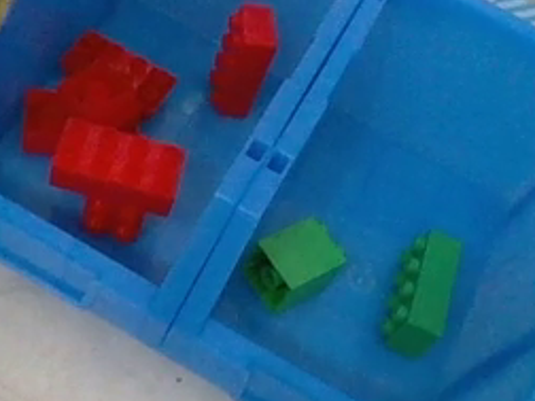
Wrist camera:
the small green plastic lego brick near (294, 264) est. width: 1.9 inches
camera range to the blue bin near (417, 111): 19.8 inches
distance from the small green plastic lego brick near (294, 264) to the blue bin near (417, 111): 5.6 inches
